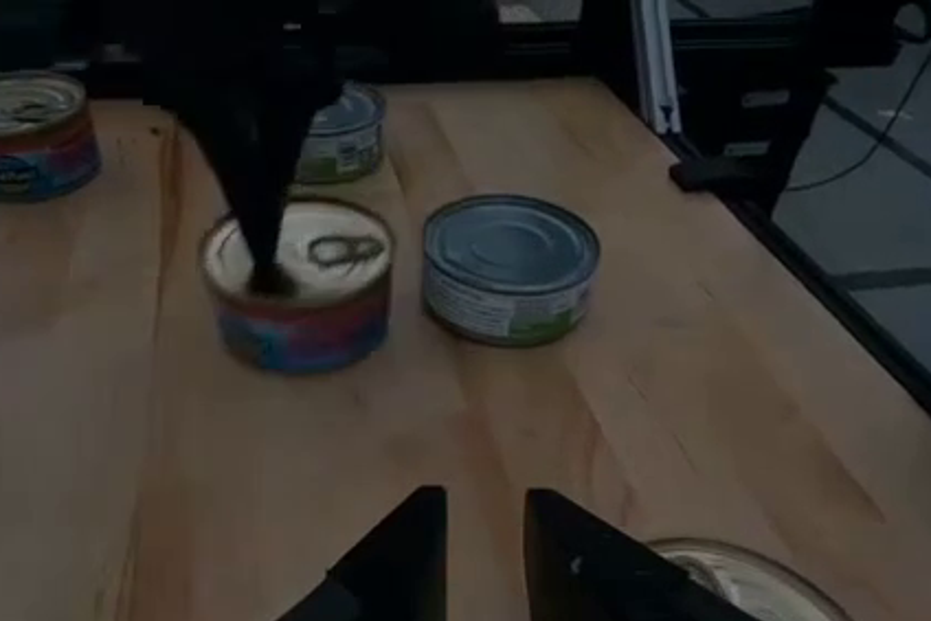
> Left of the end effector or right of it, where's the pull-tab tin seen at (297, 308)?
left
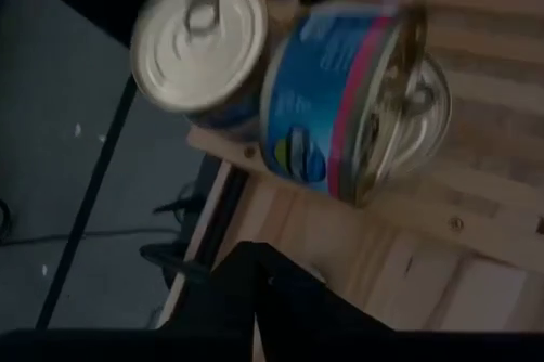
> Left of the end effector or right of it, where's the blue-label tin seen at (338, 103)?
right
